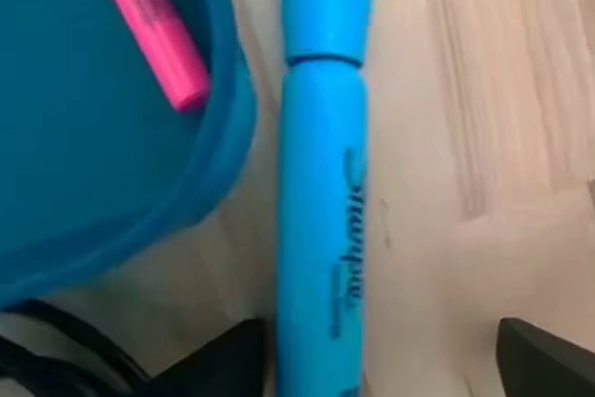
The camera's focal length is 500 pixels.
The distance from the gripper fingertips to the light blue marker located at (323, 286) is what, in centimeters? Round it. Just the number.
3
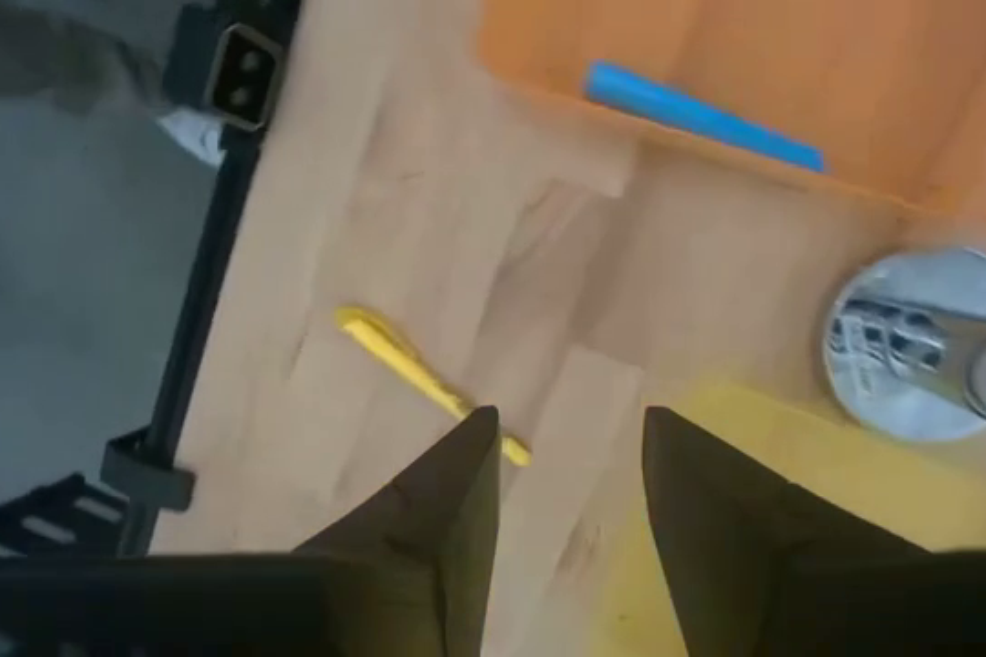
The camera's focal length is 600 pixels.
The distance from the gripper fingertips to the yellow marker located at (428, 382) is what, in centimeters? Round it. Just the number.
23
